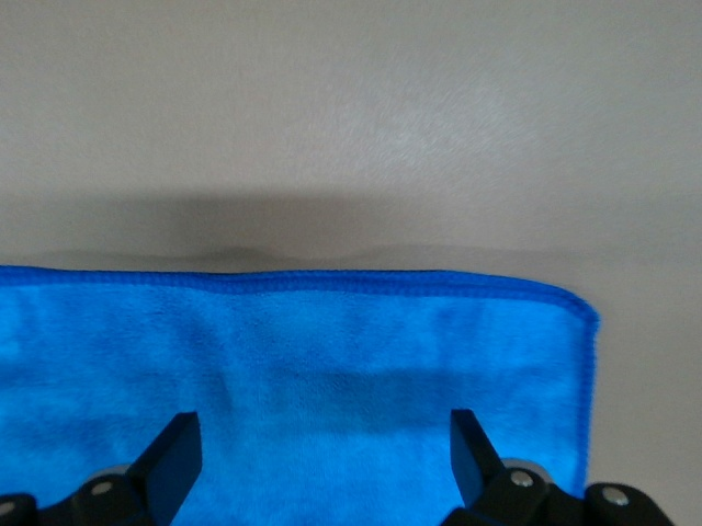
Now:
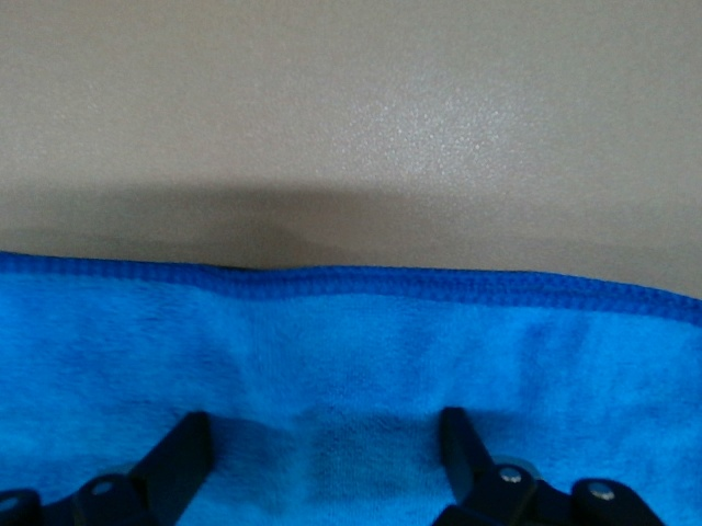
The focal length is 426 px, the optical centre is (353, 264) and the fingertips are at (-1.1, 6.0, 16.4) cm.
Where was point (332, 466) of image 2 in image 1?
[299, 418]
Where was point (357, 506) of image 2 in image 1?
[319, 448]
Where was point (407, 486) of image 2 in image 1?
[356, 432]
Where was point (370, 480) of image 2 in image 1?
[328, 428]
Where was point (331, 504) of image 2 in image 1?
[300, 447]
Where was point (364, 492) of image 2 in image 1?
[324, 437]
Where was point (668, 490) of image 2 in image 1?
[548, 428]
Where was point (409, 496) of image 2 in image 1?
[358, 440]
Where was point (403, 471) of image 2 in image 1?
[352, 421]
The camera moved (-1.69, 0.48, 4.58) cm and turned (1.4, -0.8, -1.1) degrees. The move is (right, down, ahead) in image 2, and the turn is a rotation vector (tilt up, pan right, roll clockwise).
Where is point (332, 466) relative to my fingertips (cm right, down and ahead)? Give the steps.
Same point in image 1: (299, 418)
Lens distortion: small
Corrected for the turn = (299, 418) rotated by (-1.4, 0.8, 1.1) degrees = (301, 429)
Shift in y = 429 - 466 = -37 px
Pixels from centre = 429 - 264 = 165 px
Depth = (focal length · move down - pixels from centre · move ahead) / shift = (426 · 0.48 - 165 · 4.58) / (-37) = (204.48 - 755.7) / (-37) = -551.22 / (-37) = 14.9 cm
Right of the camera = (x - centre x) · depth / focal length = (332 - 353) · 14.9 / 426 = -0.7 cm
Down from the camera = (y - centre y) · depth / focal length = (466 - 264) · 14.9 / 426 = 7.1 cm
From the fingertips = (right, down, depth) - fingertips = (-0.7, 7.1, 14.9) - (-1.1, 6.0, 16.4) = (0.4, 1.1, -1.5) cm
Would the fingertips close on that exact spot? yes
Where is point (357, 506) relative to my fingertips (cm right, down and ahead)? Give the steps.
Same point in image 1: (319, 448)
Lens distortion: small
Corrected for the turn = (319, 448) rotated by (-1.4, 0.8, 1.1) degrees = (321, 460)
Shift in y = 460 - 506 = -46 px
Pixels from centre = 460 - 264 = 196 px
Depth = (focal length · move down - pixels from centre · move ahead) / shift = (426 · 0.48 - 196 · 4.58) / (-46) = (204.48 - 897.68) / (-46) = -693.2 / (-46) = 15.1 cm
Right of the camera = (x - centre x) · depth / focal length = (357 - 353) · 15.1 / 426 = 0.1 cm
Down from the camera = (y - centre y) · depth / focal length = (506 - 264) · 15.1 / 426 = 8.6 cm
From the fingertips = (right, down, depth) - fingertips = (0.1, 8.6, 15.1) - (-1.1, 6.0, 16.4) = (1.2, 2.6, -1.3) cm
Would the fingertips close on that exact spot? no
